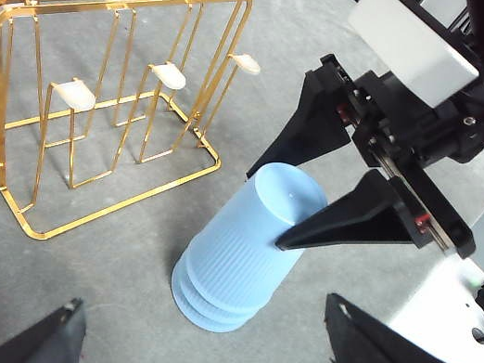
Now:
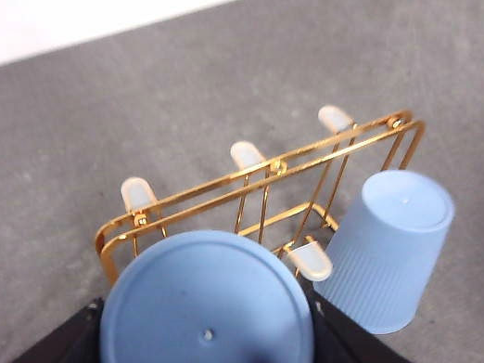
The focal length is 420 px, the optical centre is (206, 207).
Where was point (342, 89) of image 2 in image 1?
[185, 12]
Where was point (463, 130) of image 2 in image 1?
[273, 60]
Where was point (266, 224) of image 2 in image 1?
[120, 101]
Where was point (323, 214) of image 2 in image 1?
[168, 101]
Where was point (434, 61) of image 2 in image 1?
[255, 8]
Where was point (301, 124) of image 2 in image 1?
[151, 31]
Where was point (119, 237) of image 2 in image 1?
[12, 8]
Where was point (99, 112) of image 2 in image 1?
out of view
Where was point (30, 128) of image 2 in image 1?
out of view
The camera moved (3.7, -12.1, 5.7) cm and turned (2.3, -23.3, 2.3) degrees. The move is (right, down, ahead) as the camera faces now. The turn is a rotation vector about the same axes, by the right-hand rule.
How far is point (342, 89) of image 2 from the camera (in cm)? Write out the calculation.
In image 1: (185, 12)
Lens distortion: small
With the camera's turn undone = (185, 12) rotated by (-2.3, 23.3, -2.3) degrees = (353, 19)
Parallax in y = 19 - 89 = -70 px
Pixels from centre = 19 - 207 = -188 px
Depth = (focal length · move down - pixels from centre · move ahead) / parallax = (420 · (-12.1) - (-188) · 5.7) / (-70) = (-5082 - (-1071.6)) / (-70) = -4010.4 / (-70) = 57.3 cm
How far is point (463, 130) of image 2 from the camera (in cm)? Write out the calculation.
In image 1: (273, 60)
Lens distortion: small
With the camera's turn undone = (273, 60) rotated by (-2.3, 23.3, -2.3) degrees = (462, 50)
Parallax in y = 50 - 130 = -80 px
Pixels from centre = 50 - 207 = -157 px
Depth = (focal length · move down - pixels from centre · move ahead) / parallax = (420 · (-12.1) - (-157) · 5.7) / (-80) = (-5082 - (-894.9)) / (-80) = -4187.1 / (-80) = 52.3 cm
